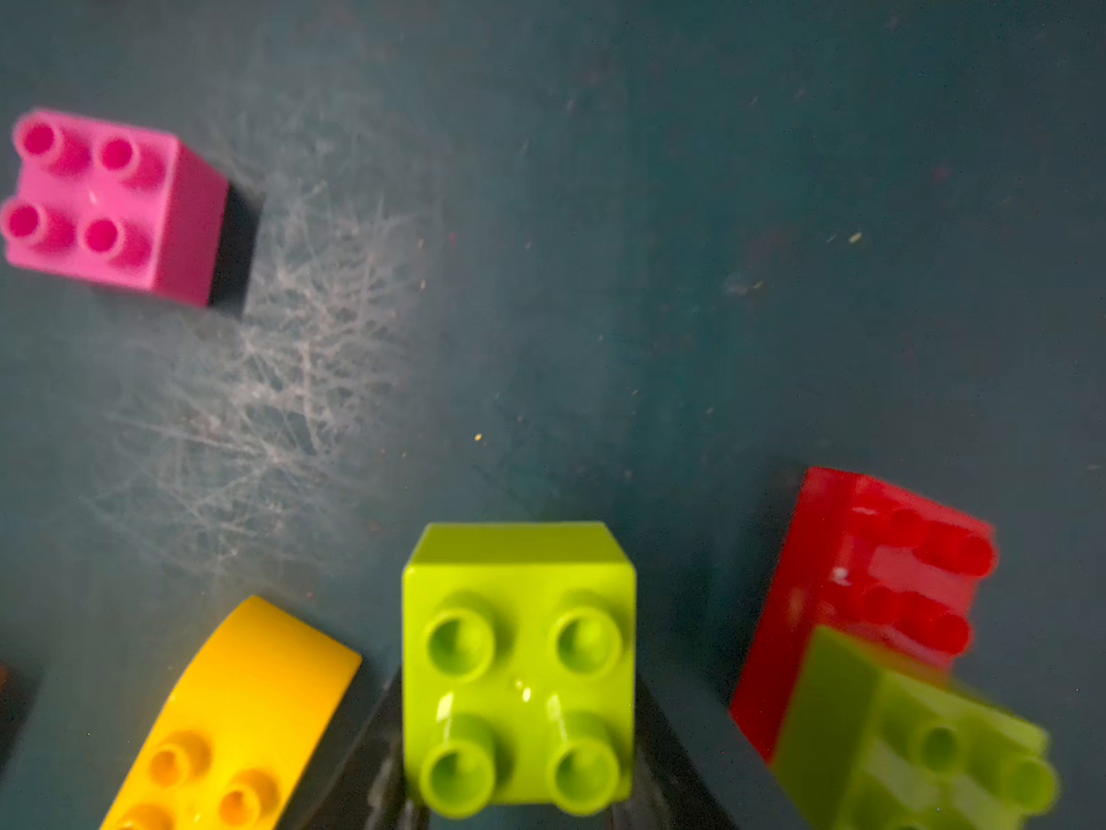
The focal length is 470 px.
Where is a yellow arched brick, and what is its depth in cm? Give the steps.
Location: (251, 709)
Edges: (165, 705), (301, 777)
Span in the image = √((301 − 165)² + (777 − 705)²) = 154 px
True span ≈ 3.3 cm
Depth = focal length × true span ÷ span in the image = 470 × 3.3 ÷ 154 = 10.1 cm
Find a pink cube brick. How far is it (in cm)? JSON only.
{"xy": [110, 204], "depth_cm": 10.2}
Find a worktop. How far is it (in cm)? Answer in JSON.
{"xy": [764, 251], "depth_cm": 12.2}
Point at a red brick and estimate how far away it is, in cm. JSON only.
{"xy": [872, 575], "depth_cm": 10.2}
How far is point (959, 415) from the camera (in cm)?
12.2
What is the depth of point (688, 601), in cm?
12.0
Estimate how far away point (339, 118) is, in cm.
12.1
